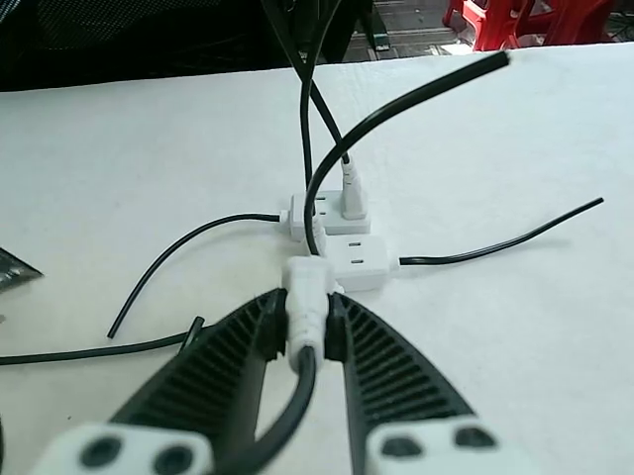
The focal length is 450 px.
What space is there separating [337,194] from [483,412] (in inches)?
5.71

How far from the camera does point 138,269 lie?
0.273m

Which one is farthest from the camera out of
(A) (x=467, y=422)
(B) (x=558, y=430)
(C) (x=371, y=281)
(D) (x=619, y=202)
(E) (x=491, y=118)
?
(E) (x=491, y=118)

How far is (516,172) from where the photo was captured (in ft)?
1.007

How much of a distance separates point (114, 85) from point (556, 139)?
349 millimetres

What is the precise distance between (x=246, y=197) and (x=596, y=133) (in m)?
0.256

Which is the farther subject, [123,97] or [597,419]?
[123,97]

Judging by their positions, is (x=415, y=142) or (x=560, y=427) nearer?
(x=560, y=427)

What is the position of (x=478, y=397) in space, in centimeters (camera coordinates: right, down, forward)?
(8.2, 8.2, 22.2)

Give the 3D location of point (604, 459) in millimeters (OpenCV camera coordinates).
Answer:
(134, 104, 204)

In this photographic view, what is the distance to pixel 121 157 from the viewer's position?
1.078 ft

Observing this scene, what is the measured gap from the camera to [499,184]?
0.989 feet

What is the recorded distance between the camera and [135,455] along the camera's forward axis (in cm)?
6.9

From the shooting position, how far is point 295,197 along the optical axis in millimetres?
285

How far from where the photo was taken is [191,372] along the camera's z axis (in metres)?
0.094

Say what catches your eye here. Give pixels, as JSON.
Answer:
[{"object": "white two-prong plug", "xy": [304, 278]}]

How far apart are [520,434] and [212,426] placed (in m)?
0.184

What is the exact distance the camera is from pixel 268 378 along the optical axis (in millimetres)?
232
